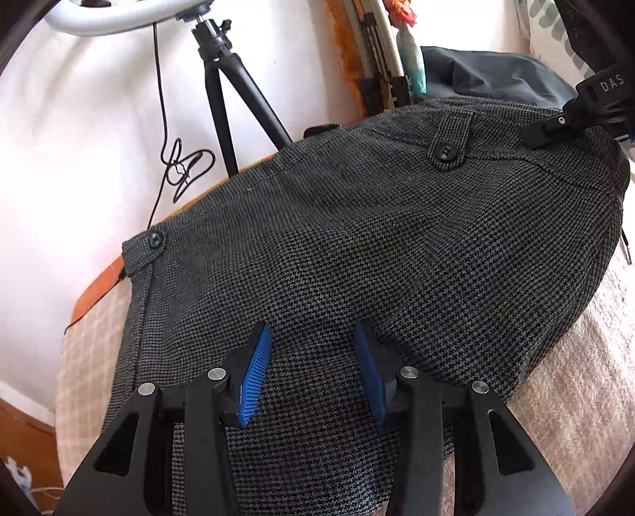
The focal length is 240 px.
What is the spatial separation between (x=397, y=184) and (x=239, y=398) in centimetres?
14.2

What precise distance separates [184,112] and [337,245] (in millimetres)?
257

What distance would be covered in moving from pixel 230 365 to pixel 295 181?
141 millimetres

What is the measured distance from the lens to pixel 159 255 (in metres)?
0.190

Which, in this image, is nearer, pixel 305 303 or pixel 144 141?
pixel 305 303

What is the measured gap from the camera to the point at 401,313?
0.108 meters

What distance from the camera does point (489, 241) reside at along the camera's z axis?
0.305ft

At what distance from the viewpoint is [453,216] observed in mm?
110

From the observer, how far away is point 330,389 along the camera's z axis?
0.105m

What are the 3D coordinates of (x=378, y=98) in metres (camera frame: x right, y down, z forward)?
(0.082, -0.207, 0.248)

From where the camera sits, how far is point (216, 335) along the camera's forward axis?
0.131 m

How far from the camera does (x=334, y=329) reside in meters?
0.120

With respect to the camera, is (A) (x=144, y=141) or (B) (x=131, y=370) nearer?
(B) (x=131, y=370)

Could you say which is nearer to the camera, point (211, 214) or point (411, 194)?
point (411, 194)

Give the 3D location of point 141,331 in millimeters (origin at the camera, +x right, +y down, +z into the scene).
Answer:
(-132, 52, 147)

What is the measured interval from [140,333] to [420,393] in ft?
0.608

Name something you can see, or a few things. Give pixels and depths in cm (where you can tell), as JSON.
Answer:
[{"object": "black tripod", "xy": [218, 99], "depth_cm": 17.7}, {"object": "beige blanket", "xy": [576, 377]}]

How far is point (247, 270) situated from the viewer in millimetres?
148
